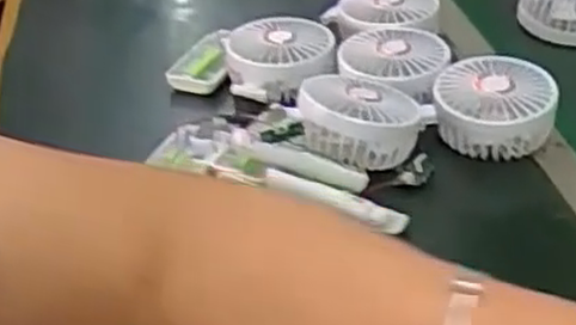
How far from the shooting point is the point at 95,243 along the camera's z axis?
0.332 meters

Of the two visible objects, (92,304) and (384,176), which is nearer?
(92,304)

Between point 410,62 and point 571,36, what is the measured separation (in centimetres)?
20.8

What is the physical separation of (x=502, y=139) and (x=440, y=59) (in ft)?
0.296

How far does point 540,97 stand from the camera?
616 mm

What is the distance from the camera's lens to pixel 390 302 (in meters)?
0.327

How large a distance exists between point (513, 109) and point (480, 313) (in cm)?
32.6

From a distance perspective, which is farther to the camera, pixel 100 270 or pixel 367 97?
pixel 367 97

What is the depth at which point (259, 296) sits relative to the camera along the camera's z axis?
328 mm

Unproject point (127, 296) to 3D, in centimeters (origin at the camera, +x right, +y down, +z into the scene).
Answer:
(-6.2, 5.2, 33.6)

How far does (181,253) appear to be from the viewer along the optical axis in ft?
1.095

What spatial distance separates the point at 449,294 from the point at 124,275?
0.124m

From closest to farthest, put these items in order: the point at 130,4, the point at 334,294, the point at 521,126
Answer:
the point at 334,294 → the point at 521,126 → the point at 130,4

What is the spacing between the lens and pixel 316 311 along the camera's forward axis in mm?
326

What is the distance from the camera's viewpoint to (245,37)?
0.715 metres

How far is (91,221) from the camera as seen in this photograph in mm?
332

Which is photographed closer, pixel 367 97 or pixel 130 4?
pixel 367 97

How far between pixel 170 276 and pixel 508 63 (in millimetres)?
392

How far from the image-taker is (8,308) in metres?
0.340

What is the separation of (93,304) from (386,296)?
11.2 centimetres

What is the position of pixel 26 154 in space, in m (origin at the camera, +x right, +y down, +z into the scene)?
(-0.102, -0.003, 0.343)

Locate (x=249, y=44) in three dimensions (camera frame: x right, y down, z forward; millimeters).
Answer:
(-31, -95, 708)

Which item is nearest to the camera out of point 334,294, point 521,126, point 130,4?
point 334,294
